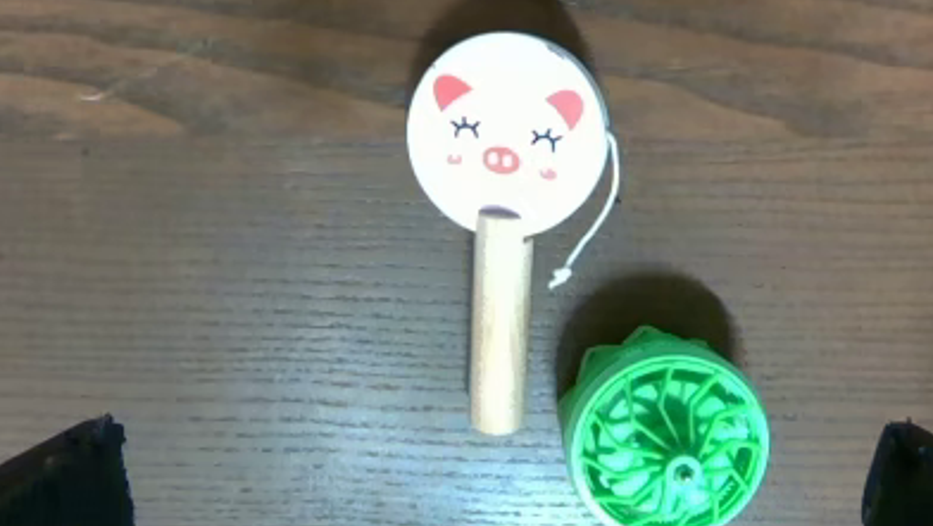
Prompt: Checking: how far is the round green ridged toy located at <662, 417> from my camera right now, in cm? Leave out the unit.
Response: 19

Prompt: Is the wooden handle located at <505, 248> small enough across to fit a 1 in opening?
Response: Yes.

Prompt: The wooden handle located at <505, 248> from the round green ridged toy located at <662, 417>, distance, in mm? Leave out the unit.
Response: 57

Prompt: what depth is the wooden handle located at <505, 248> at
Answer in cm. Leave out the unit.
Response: 19

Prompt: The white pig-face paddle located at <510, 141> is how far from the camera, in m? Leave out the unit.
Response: 0.19

